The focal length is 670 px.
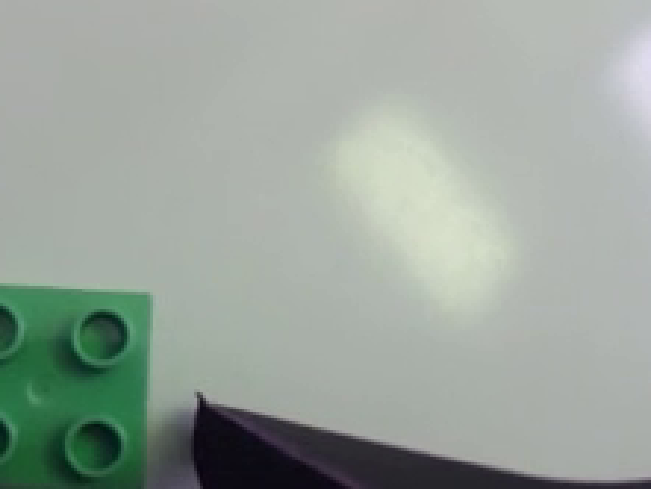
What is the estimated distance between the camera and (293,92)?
0.130m

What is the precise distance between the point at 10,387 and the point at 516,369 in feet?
0.323

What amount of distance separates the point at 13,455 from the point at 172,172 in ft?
0.189

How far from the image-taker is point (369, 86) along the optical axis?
0.450ft

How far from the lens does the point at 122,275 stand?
0.363ft

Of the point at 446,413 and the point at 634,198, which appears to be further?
the point at 634,198

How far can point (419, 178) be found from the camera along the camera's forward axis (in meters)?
0.136

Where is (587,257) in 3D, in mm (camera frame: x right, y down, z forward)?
(63, 3, 149)

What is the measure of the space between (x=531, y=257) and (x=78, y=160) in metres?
0.096

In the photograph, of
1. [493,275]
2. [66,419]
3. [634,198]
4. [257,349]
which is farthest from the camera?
[634,198]

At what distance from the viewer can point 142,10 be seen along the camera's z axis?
124 millimetres

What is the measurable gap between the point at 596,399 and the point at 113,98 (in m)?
0.122

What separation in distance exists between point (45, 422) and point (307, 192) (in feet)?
0.210

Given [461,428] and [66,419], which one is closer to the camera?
[66,419]

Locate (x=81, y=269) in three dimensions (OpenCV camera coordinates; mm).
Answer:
(-41, 4, 108)

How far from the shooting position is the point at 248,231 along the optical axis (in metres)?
0.121

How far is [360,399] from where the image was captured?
0.398 ft

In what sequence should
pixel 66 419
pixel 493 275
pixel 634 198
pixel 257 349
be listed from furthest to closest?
1. pixel 634 198
2. pixel 493 275
3. pixel 257 349
4. pixel 66 419

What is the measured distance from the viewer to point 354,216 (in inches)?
5.07

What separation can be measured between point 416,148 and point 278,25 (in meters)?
0.038

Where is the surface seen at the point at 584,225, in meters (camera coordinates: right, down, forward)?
(0.063, -0.004, 0.150)

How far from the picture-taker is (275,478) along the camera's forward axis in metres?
0.093

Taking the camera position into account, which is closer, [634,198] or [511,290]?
[511,290]
